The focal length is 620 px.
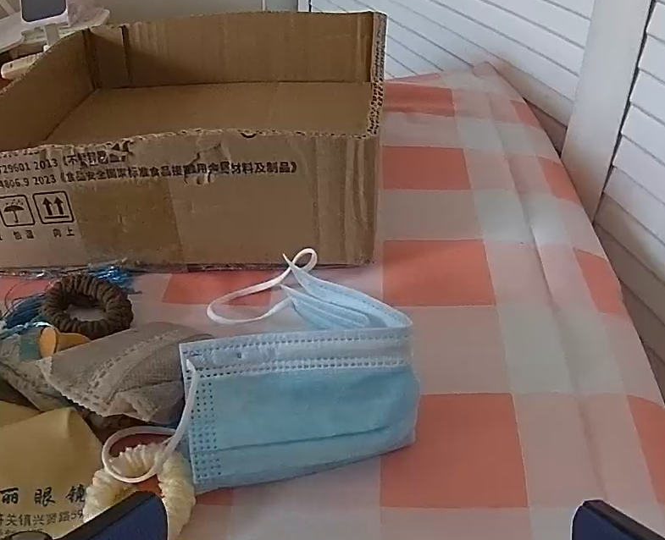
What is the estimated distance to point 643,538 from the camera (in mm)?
94

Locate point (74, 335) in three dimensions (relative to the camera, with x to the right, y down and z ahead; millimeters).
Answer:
(-109, 25, 250)

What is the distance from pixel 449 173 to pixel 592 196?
0.12 meters

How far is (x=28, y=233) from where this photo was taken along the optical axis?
31.7 cm

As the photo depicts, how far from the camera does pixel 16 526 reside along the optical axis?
20.9 centimetres

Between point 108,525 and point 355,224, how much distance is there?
0.22m

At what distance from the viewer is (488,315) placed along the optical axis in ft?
0.98

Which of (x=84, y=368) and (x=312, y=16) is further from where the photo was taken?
(x=312, y=16)

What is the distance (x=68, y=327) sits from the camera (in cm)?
28.0

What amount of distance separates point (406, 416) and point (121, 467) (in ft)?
0.36

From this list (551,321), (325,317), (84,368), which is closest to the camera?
(84,368)

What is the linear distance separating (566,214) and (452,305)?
0.12 meters

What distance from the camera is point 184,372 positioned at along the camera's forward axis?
0.743ft

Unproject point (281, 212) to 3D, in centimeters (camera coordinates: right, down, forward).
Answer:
(-2.5, -2.8, 30.6)

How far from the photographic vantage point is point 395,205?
379 millimetres

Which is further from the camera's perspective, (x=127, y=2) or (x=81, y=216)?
(x=127, y=2)

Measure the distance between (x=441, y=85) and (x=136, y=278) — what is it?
322 millimetres

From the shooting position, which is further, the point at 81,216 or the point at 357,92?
the point at 357,92

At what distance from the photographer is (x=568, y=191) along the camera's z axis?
1.312ft

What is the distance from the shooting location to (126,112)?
0.48m

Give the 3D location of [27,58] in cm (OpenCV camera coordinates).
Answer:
(-40.6, -29.3, 74.6)

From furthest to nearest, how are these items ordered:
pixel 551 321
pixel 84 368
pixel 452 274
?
1. pixel 452 274
2. pixel 551 321
3. pixel 84 368

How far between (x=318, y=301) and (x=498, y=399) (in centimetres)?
8.7
